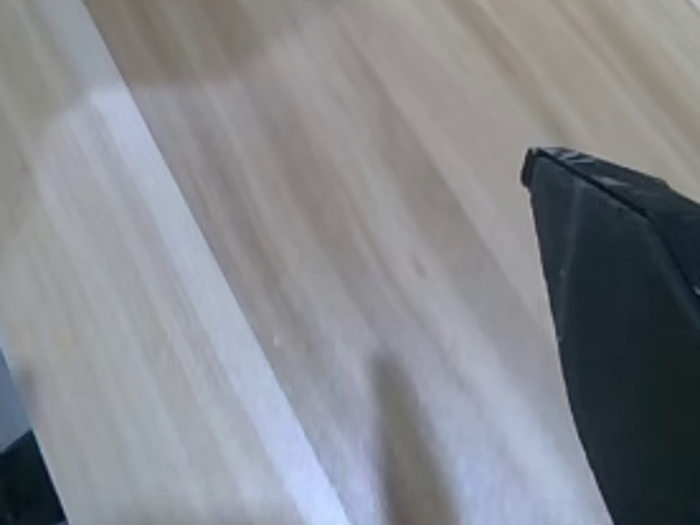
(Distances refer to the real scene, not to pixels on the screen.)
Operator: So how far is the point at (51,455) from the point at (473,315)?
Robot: Around 9.4cm.
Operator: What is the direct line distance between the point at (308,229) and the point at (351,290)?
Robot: Around 1.7cm.
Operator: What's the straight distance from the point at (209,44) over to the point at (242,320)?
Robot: Around 7.2cm.
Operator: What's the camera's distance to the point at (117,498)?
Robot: Around 20.7cm.
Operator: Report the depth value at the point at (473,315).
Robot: Around 22.6cm.
